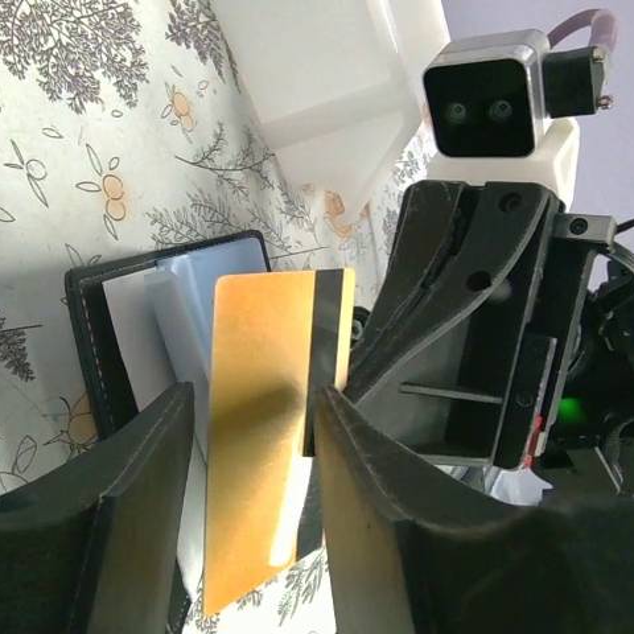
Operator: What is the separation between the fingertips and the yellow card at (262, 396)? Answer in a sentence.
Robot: Distance from the claw tips to the yellow card at (262, 396) is estimated at 0.5 in.
